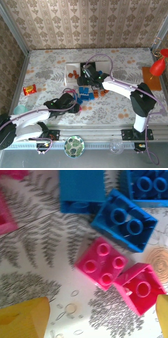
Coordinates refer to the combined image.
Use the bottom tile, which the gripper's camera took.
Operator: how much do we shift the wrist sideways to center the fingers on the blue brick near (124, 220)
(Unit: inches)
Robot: 0.7 in to the right
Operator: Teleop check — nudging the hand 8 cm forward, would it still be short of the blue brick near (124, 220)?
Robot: no
